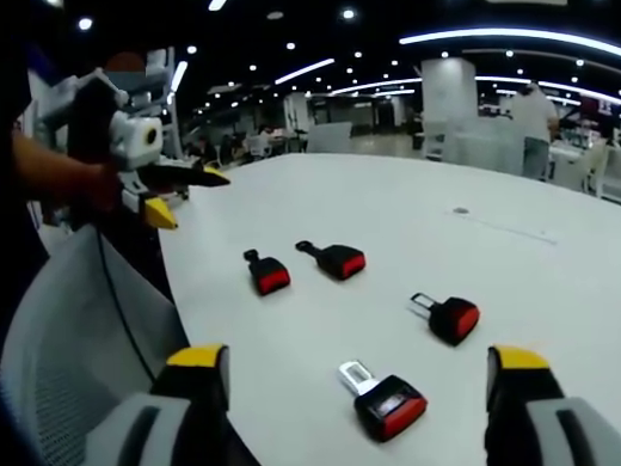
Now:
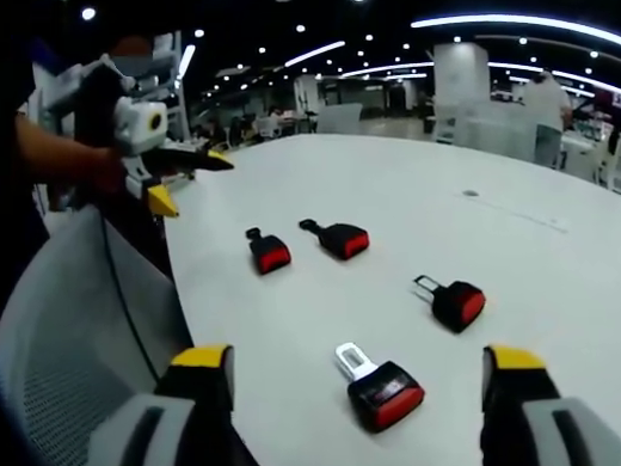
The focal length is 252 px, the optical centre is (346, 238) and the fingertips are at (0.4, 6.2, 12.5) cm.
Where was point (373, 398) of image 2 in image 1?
[379, 410]
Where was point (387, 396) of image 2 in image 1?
[392, 407]
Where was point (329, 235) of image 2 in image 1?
[326, 257]
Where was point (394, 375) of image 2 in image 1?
[398, 388]
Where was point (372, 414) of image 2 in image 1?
[378, 424]
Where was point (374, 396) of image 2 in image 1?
[380, 407]
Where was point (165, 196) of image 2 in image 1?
[163, 208]
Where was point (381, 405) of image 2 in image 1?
[387, 416]
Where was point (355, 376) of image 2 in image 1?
[360, 391]
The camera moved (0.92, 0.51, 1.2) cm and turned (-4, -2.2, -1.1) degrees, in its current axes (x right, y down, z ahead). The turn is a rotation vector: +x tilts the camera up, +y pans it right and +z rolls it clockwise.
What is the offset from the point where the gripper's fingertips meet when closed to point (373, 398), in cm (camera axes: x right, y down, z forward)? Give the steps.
In image 1: (379, 410)
Lens distortion: significant, but it mostly cancels in the depth
Without the rotation = (379, 410) rotated by (4, 2.2, 1.1) degrees = (384, 387)
Parallax in x = 384 - 373 = 11 px
Pixels from centre = 384 - 346 = 38 px
Depth = (focal length * move right - pixels from centre * move ahead) / parallax = (252 * 0.92 - 38 * 1.2) / 11 = (231.84 - 45.6) / 11 = 186.24 / 11 = 16.9 cm
Right of the camera: about 2.1 cm
Down from the camera: about 12.6 cm
From the fingertips = (right, down, depth) - fingertips = (2.1, 12.6, 16.9) - (0.4, 6.2, 12.5) = (1.7, 6.4, 4.4) cm
Between the fingers? no
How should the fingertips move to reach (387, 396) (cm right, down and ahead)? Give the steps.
In image 1: (392, 407)
Lens distortion: too large to triangulate
Estimated depth: about 16.0 cm
Right of the camera: about 3.0 cm
Down from the camera: about 11.8 cm
From the fingertips = (right, down, depth) - fingertips = (3.0, 11.8, 16.0) - (0.4, 6.2, 12.5) = (2.6, 5.6, 3.5) cm
Between the fingers? no
